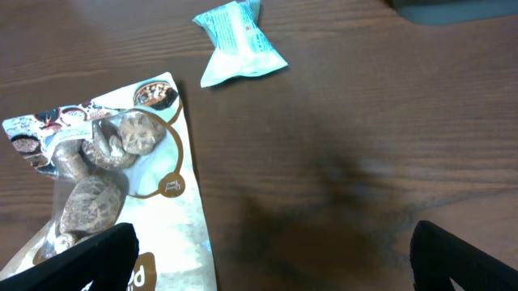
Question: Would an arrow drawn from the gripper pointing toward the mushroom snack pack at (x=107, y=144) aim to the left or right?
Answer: left

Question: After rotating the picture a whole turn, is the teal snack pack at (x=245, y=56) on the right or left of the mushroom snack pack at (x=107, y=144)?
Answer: right

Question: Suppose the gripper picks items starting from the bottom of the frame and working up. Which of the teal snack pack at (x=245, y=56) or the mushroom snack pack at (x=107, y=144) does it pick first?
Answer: the mushroom snack pack

